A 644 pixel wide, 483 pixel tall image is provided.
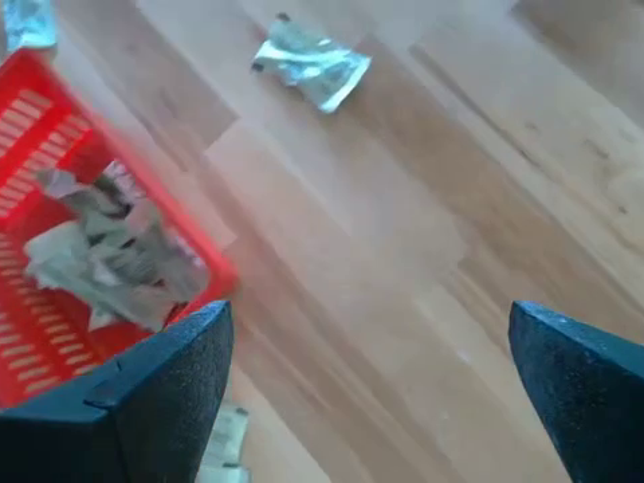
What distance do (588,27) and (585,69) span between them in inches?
0.84

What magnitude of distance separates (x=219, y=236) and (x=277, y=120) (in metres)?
0.071

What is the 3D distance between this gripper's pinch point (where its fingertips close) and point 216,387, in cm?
4.1

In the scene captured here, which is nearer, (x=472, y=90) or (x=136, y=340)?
(x=472, y=90)

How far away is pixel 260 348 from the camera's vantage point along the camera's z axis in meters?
0.227

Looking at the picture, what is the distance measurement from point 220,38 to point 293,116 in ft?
0.218

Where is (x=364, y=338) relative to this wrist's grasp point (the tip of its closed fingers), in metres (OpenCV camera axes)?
(0.007, 0.029, 0.107)

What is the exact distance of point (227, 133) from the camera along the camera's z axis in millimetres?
245

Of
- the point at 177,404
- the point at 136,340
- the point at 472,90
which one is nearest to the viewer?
the point at 177,404

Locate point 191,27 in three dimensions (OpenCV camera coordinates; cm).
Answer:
(-7.6, -12.5, 25.8)

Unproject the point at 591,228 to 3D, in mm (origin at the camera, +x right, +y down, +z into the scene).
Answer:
(125, -6, 199)

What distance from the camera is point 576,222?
0.660ft

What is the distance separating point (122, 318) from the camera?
0.768 ft

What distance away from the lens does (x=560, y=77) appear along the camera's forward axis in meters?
0.210

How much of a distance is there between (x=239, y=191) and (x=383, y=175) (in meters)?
0.078

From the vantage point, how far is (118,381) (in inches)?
2.67

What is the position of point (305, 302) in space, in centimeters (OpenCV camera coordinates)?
(-0.8, 3.1, 22.5)

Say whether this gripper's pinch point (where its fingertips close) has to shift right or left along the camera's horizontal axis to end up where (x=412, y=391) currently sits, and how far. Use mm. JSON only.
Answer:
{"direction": "right", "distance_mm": 30}

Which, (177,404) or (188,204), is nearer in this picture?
(177,404)

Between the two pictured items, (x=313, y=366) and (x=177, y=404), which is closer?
(x=177, y=404)

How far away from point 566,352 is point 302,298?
0.154 metres

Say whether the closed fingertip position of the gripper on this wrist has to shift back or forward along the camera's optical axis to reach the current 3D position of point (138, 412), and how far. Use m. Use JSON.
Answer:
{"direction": "back", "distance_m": 0.043}

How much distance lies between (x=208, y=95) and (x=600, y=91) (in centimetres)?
20.3

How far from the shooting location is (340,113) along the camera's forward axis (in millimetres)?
232

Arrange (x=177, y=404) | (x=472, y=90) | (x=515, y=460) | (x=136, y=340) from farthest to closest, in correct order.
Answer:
(x=136, y=340), (x=472, y=90), (x=515, y=460), (x=177, y=404)

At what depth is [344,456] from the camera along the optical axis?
8.34 inches

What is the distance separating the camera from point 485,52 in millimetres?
219
